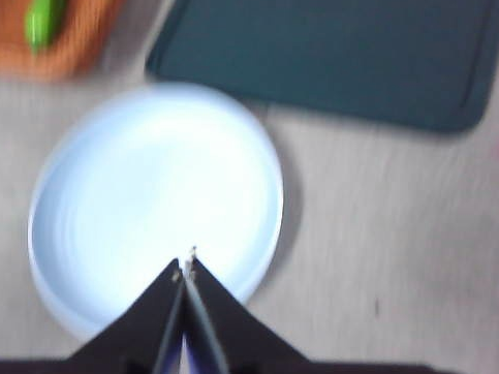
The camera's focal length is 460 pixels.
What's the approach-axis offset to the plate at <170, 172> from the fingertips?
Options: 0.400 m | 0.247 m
0.247 m
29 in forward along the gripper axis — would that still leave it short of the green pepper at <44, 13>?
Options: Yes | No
No
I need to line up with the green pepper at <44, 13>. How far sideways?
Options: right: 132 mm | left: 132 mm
left: 132 mm
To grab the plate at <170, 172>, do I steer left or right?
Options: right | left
left
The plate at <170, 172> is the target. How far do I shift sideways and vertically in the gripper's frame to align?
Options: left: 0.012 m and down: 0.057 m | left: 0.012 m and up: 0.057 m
left: 0.012 m and down: 0.057 m
